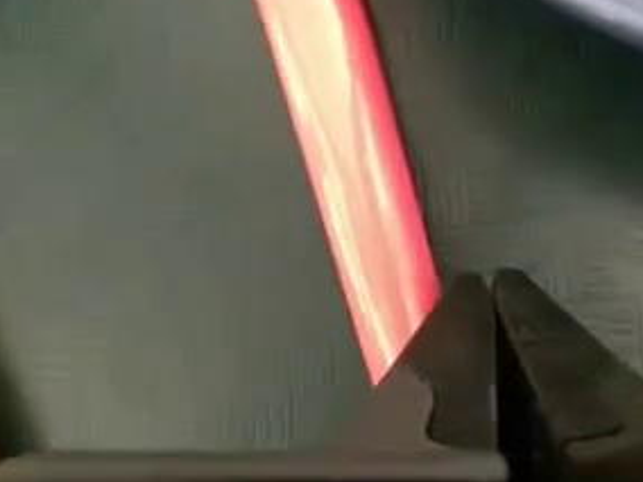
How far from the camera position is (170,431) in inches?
5.10

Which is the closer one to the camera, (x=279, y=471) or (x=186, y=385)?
(x=279, y=471)

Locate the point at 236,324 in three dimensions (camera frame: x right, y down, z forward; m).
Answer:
(-0.014, 0.014, 0.130)

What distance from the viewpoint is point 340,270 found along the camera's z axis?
0.115 m

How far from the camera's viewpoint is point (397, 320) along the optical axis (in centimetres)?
10.9

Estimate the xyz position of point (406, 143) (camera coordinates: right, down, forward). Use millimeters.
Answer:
(15, -17, 126)

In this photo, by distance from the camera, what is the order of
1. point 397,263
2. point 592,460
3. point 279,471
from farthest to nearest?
point 397,263 > point 592,460 > point 279,471

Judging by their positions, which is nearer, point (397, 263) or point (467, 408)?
point (467, 408)

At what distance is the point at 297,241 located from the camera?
12.9 centimetres

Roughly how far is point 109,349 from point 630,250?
0.091 m

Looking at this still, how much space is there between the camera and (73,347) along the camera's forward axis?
138 mm

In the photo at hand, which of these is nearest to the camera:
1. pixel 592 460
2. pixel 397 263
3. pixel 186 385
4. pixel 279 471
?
pixel 279 471

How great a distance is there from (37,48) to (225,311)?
7.0cm

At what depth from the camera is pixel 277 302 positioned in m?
0.128

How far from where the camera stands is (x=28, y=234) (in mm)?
146

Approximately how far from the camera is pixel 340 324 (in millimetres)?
124

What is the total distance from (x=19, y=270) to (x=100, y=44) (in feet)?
0.153

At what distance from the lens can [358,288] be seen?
11.2 cm

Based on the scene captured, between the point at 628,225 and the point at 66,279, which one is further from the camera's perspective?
the point at 66,279

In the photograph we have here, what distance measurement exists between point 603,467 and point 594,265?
6.3 cm

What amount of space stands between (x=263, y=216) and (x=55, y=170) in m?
0.045

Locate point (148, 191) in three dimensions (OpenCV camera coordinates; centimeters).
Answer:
(-3.2, -0.9, 14.0)

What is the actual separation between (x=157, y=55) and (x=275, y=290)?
0.175 ft
